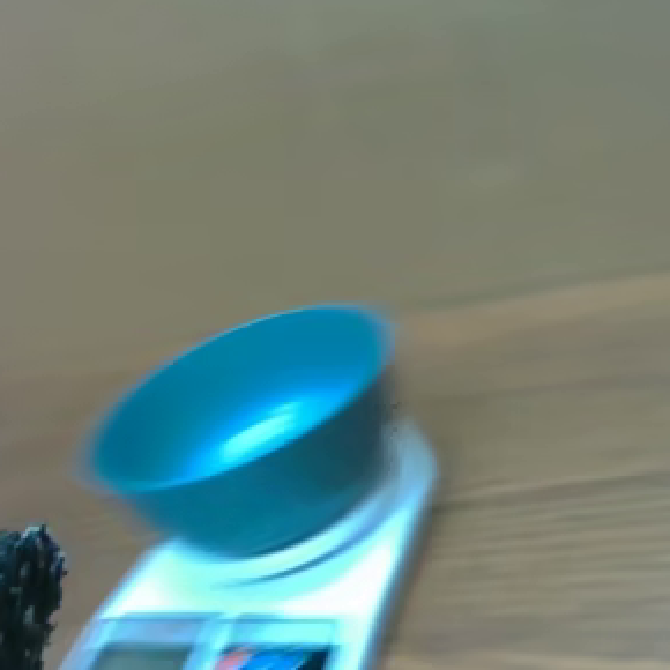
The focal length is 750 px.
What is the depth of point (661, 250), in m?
0.605
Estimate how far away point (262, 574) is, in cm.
36.5
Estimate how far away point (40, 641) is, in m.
0.092
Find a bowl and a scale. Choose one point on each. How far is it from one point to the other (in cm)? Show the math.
Bowl: at (264, 463), depth ≈ 32.8 cm
Scale: at (225, 636), depth ≈ 35.0 cm
Gap in the image plane ≈ 9.0 cm
Depth gap = 35.0 − 32.8 = 2.2 cm
Total distance = √(gap in the image plane² + depth gap²) = √(9.0² + 2.2²) = 9.3 cm
